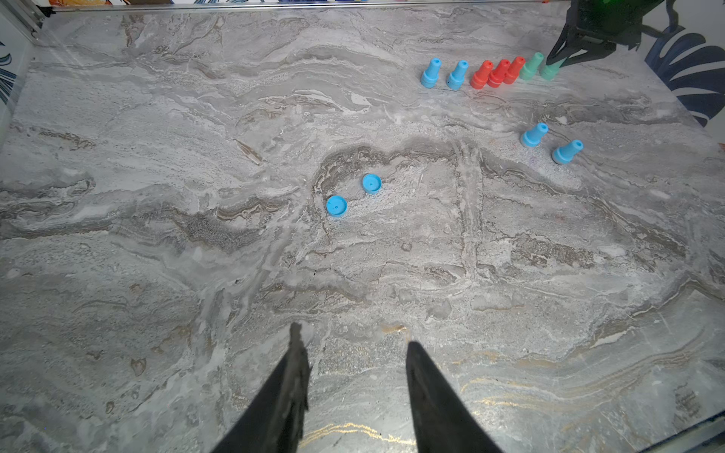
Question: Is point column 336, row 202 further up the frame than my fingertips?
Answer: Yes.

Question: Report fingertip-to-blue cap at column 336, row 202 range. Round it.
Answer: 24 cm.

